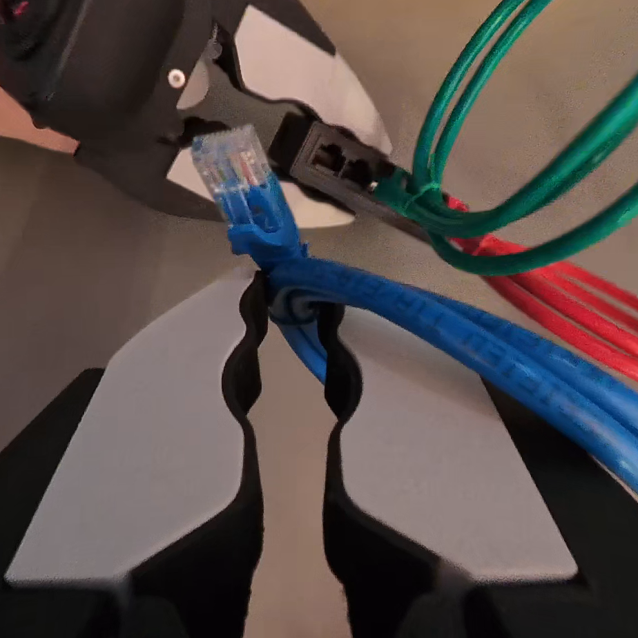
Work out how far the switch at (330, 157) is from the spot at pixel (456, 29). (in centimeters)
Estimated: 17.8 centimeters.
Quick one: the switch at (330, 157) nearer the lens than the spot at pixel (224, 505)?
no
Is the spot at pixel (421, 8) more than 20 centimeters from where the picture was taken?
yes
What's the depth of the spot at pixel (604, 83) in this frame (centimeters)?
Close to 34.5 centimeters.
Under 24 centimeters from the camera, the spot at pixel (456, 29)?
no
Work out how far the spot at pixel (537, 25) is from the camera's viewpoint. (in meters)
It's roughly 0.347 meters from the lens.
